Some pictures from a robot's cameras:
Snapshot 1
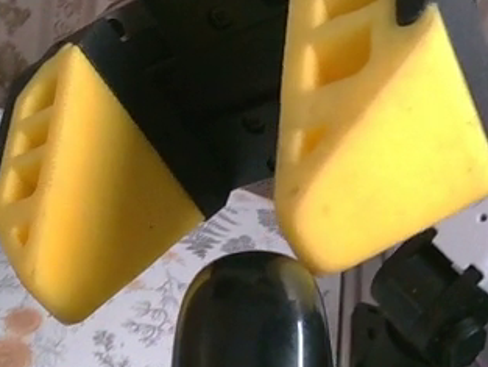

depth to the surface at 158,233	15 centimeters
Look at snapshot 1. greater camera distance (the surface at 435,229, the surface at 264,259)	The surface at 435,229
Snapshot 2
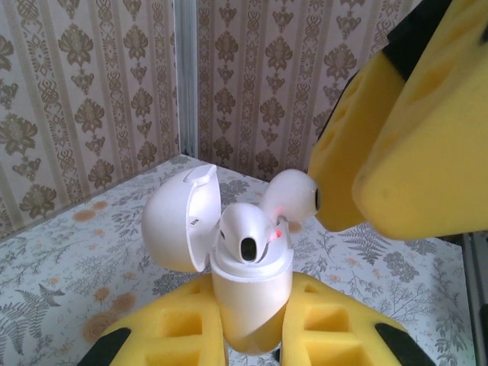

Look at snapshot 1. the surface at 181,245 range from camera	61 centimeters
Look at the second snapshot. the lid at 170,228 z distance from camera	6 centimeters
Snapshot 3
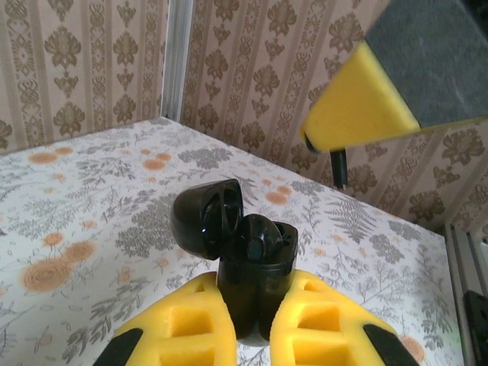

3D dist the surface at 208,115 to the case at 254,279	77 centimeters
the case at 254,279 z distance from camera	7 centimeters
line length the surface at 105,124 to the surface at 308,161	48 centimeters
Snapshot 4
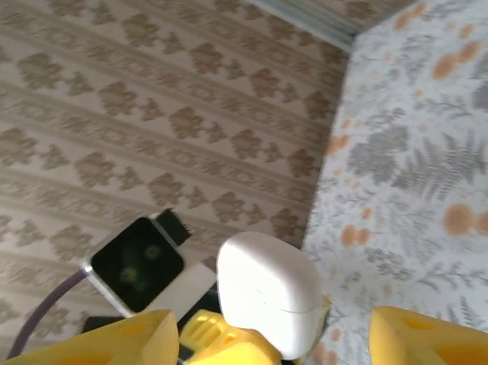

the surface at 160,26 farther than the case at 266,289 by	61 centimeters
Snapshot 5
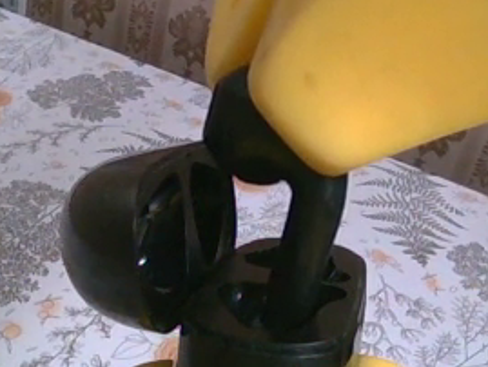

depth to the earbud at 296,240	9 centimeters
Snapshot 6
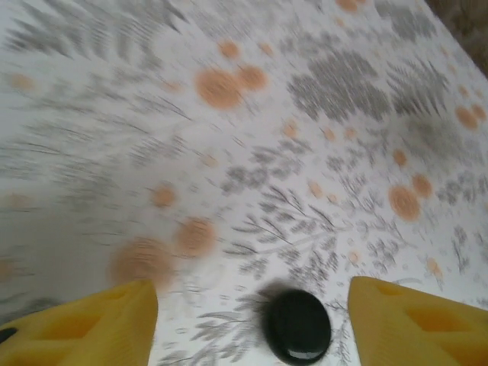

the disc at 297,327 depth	20 centimeters
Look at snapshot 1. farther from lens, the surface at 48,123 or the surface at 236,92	The surface at 236,92
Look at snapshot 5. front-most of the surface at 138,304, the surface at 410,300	The surface at 138,304
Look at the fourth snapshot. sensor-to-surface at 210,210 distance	78 centimeters
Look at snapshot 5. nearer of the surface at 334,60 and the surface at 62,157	The surface at 334,60
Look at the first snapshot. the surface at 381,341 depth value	49 centimeters
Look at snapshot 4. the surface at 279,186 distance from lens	83 centimeters
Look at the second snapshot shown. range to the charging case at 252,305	7 centimeters
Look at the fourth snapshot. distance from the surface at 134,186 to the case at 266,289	64 centimeters
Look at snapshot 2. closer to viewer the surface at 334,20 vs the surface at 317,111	The surface at 334,20
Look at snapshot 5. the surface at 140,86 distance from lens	72 centimeters
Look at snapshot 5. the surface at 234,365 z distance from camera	8 centimeters
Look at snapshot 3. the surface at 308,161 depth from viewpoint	71 centimeters
